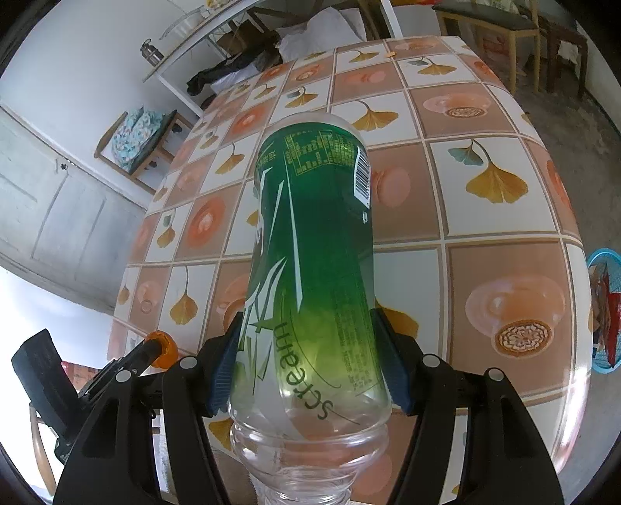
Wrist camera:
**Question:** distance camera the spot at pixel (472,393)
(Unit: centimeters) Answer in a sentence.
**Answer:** The spot at pixel (472,393) appears at a camera distance of 6.2 centimeters.

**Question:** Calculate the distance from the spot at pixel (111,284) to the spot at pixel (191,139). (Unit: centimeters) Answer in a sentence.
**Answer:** The estimated distance from the spot at pixel (191,139) to the spot at pixel (111,284) is 153.5 centimeters.

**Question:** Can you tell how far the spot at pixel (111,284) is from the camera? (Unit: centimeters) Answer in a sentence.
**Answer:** The camera sees the spot at pixel (111,284) at a depth of 130.1 centimeters.

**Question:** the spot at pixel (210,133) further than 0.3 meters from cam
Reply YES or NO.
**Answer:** YES

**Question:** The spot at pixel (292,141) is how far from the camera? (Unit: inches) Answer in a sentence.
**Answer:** Along the camera's viewing axis, the spot at pixel (292,141) is 4.9 inches out.

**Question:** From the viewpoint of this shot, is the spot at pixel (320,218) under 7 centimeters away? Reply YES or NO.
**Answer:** NO

